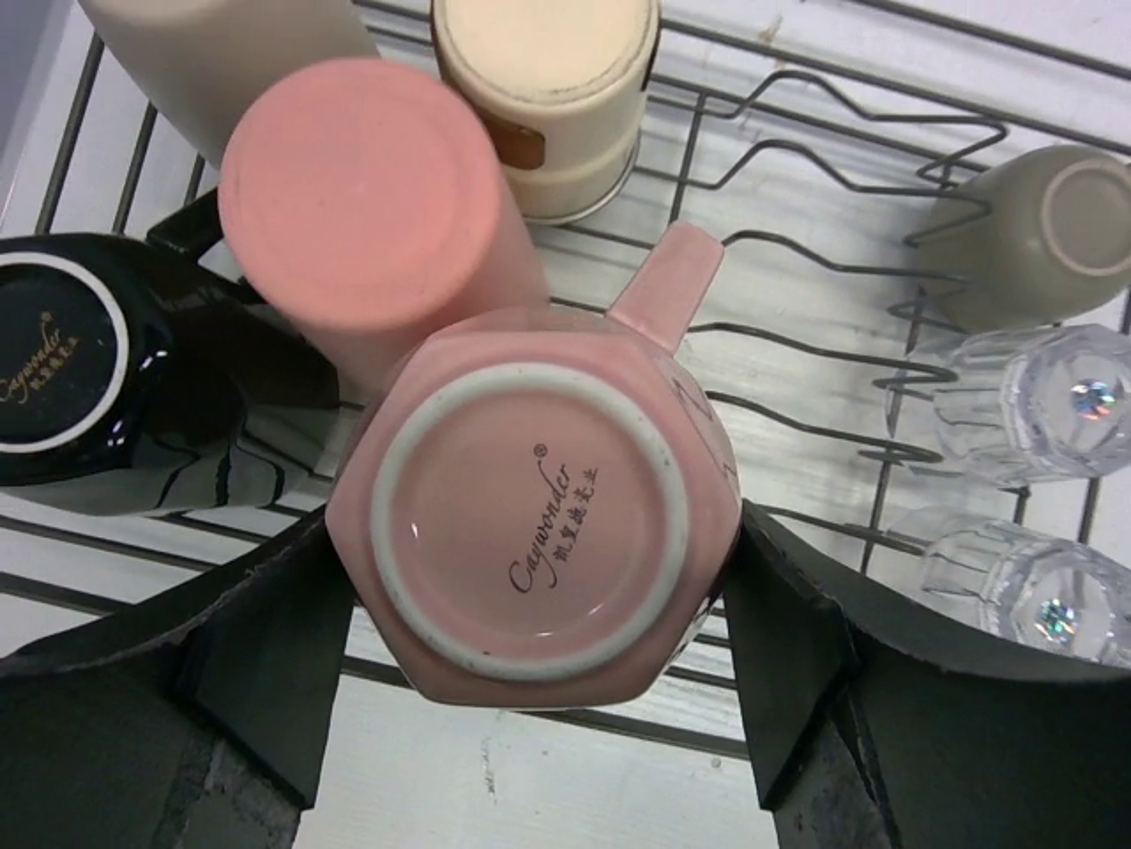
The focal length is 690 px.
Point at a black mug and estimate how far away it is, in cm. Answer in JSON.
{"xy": [154, 398], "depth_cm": 16.0}
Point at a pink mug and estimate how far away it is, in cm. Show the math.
Position in the image: (371, 220)
Endpoints: (249, 280), (492, 149)
Size in pixels = sqrt((492 - 249)**2 + (280 - 149)**2) = 276 px
Actual size ~ 5.9 cm
Distance = focal length * actual size / size in pixels = 690 * 5.9 / 276 = 14.8 cm
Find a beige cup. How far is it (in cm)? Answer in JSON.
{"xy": [552, 71], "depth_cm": 19.0}
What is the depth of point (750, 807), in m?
0.296
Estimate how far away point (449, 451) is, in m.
0.105
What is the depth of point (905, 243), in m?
0.288
